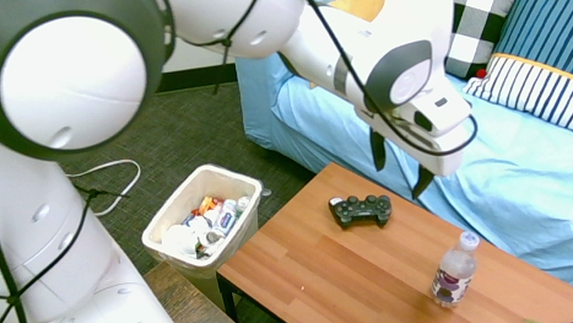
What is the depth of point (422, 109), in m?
0.627
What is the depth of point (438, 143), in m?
0.640
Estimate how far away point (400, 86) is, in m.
0.545
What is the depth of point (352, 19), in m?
0.573
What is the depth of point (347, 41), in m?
0.550
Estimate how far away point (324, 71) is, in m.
0.576
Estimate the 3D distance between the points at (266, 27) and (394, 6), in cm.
24.7
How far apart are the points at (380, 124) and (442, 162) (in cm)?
13.0
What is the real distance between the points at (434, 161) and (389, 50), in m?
0.213
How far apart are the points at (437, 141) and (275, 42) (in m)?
0.340
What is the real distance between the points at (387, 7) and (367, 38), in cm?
4.7
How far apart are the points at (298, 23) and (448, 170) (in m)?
0.373
